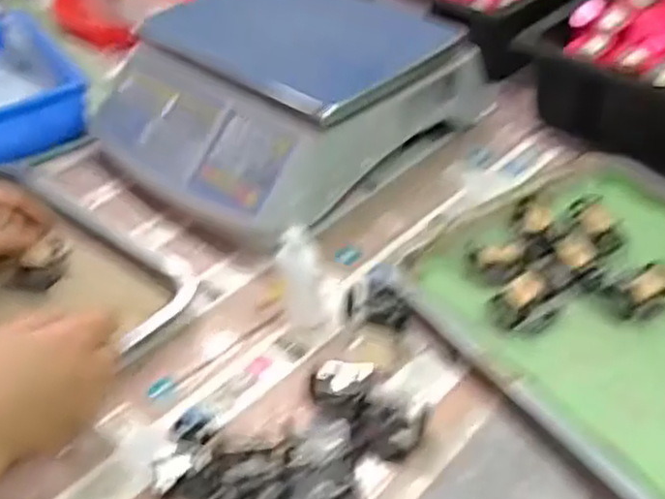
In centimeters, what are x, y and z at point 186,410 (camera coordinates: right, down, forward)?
(-10.1, 11.1, 52.4)

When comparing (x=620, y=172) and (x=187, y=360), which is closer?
(x=187, y=360)

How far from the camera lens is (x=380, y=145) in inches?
26.25

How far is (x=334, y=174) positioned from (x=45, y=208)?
249 millimetres

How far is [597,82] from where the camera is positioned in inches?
27.23

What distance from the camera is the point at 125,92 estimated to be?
2.516ft

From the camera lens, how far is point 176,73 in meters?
0.732

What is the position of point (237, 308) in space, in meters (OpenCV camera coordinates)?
(-0.075, 0.047, 0.605)

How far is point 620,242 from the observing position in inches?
23.99

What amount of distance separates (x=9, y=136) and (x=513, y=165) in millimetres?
507

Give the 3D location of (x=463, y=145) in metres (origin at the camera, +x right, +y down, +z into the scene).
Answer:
(0.131, -0.104, 0.762)

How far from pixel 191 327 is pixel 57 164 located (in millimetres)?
298

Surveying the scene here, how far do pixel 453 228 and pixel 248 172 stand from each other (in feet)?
0.585

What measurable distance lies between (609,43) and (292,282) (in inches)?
15.70

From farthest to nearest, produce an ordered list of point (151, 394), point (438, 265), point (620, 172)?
1. point (620, 172)
2. point (438, 265)
3. point (151, 394)

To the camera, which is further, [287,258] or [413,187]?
[413,187]

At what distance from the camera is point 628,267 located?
0.585 metres

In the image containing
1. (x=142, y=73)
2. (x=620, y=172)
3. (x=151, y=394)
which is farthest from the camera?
(x=142, y=73)

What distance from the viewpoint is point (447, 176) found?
726 millimetres

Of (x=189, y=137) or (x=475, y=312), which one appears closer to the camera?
(x=475, y=312)

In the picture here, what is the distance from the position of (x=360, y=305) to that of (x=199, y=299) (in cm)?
13.3

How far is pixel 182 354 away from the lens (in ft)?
1.856

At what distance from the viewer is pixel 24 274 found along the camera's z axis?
623mm
